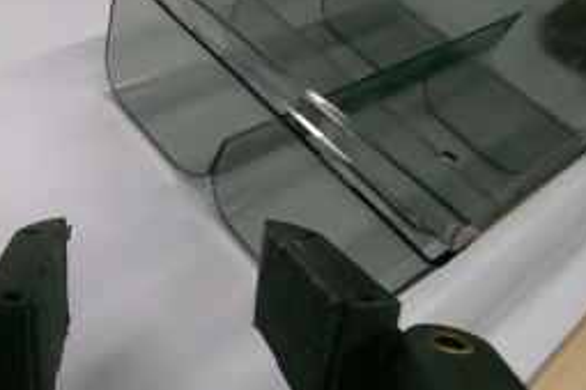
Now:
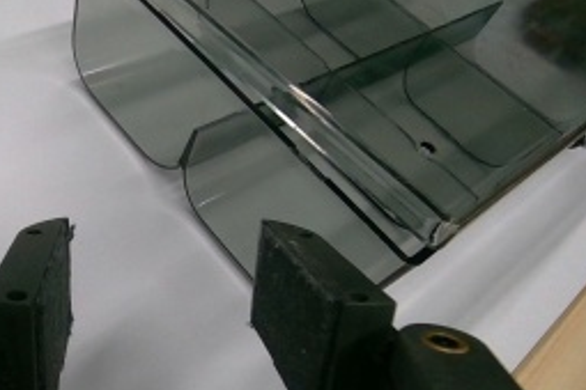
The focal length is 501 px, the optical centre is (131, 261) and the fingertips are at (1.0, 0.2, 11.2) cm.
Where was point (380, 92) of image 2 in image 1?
[401, 102]
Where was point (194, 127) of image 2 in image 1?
[223, 137]
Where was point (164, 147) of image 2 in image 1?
[194, 157]
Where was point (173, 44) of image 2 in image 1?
[201, 57]
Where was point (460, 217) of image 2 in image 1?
[480, 221]
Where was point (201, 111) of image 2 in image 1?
[230, 122]
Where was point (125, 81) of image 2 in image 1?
[155, 93]
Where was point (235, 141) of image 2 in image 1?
[263, 149]
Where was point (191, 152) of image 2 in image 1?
[220, 161]
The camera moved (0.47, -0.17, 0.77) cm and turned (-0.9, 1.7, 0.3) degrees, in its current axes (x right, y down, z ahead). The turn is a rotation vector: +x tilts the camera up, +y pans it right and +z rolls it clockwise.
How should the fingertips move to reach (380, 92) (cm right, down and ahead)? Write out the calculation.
Match in image 1: (401, 102)
Lens distortion: small
Corrected for the turn = (401, 102) rotated by (0.9, -1.7, -0.3) degrees = (383, 94)
Disparity in x = 383 − 380 = 3 px, too small to triangulate
Estimated depth ≈ 19.5 cm
Right of the camera ≈ 9.8 cm
Down from the camera ≈ -6.7 cm
Offset = (right, down, depth) − fingertips = (9.8, -6.7, 19.5) − (1.0, 0.2, 11.2) = (8.8, -6.9, 8.3) cm
Between the fingers? no
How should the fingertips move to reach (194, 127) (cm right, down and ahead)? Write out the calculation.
Match in image 1: (223, 137)
Lens distortion: small
Corrected for the turn = (223, 137) rotated by (0.9, -1.7, -0.3) degrees = (207, 129)
Disparity in x = 207 − 194 = 13 px
Pixels from centre = 207 − 131 = 76 px
Depth = (focal length × move right − pixels from centre × move ahead) ÷ disparity = (501 × 0.47 − 76 × 0.77) ÷ 13 = (235.47 − 58.52) ÷ 13 = 176.95 ÷ 13 = 13.6 cm
Right of the camera = (x − centre x) × depth ÷ focal length = (194 − 131) × 13.6 ÷ 501 = 1.7 cm
Down from the camera = (y − centre y) × depth ÷ focal length = (127 − 261) × 13.6 ÷ 501 = -3.6 cm
Offset = (right, down, depth) − fingertips = (1.7, -3.6, 13.6) − (1.0, 0.2, 11.2) = (0.7, -3.8, 2.4) cm
Between the fingers? no
